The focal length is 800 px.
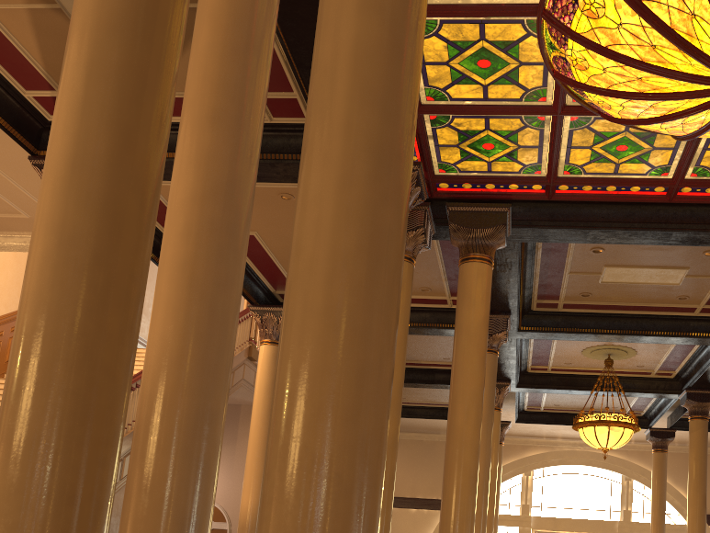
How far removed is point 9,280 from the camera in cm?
1583

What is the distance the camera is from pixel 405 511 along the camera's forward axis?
76.1ft

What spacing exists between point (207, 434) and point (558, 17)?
4.08 metres

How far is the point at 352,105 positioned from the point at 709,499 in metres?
22.9

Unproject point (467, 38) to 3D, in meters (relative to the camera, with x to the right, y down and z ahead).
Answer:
(0.85, -1.71, 6.48)

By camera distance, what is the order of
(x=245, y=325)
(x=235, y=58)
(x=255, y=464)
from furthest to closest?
(x=245, y=325) → (x=255, y=464) → (x=235, y=58)

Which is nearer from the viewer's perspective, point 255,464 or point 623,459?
point 255,464

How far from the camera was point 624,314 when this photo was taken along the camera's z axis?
1179 cm

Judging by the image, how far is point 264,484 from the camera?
7.31 ft

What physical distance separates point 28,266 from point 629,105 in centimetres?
495

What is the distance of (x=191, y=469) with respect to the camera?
3.11 meters

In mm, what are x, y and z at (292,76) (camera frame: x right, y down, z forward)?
(-526, -1550, 7252)

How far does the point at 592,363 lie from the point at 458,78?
29.5 ft

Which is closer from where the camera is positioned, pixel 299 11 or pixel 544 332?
pixel 299 11

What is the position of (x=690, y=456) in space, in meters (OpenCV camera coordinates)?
(6.33, 3.48, 14.13)

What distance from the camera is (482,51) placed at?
6.60 meters

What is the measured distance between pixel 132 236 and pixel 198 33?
1.49 meters

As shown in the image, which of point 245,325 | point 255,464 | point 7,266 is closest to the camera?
point 255,464

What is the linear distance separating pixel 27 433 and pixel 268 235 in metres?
8.23

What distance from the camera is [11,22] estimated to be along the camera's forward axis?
23.3ft

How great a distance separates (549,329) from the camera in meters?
12.1

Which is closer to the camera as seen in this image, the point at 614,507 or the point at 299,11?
the point at 299,11

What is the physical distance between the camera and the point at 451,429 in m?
7.71
